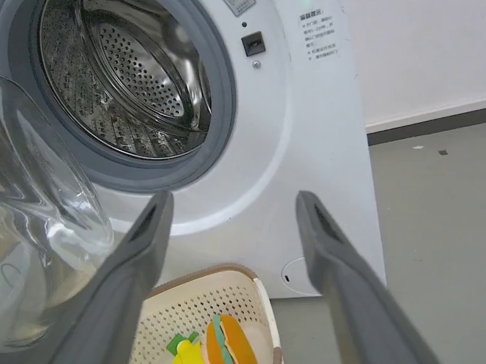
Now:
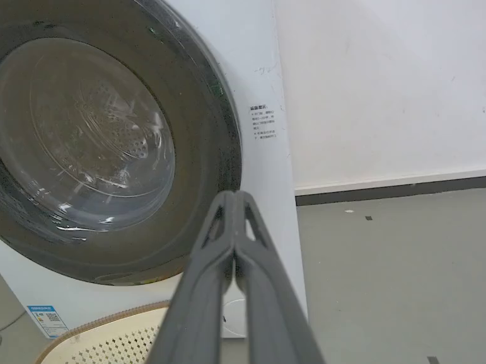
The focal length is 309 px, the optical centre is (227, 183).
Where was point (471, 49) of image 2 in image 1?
out of view
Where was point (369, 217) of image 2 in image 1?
[443, 152]
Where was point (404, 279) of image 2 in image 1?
out of view
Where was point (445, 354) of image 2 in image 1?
out of view
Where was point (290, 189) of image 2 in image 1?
[360, 123]
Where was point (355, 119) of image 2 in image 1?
[421, 35]
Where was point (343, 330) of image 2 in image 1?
[426, 282]
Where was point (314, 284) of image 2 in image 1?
[384, 233]
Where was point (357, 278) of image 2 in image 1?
[436, 223]
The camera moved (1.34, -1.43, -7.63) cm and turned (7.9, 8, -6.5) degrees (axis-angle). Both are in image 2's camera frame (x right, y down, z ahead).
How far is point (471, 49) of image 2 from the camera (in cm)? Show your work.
Same point in image 1: out of view, so can't triangulate
Depth by eye ≈ 78.3 cm
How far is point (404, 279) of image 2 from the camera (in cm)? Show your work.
Same point in image 1: out of view, so can't triangulate
Depth by eye ≈ 72.3 cm
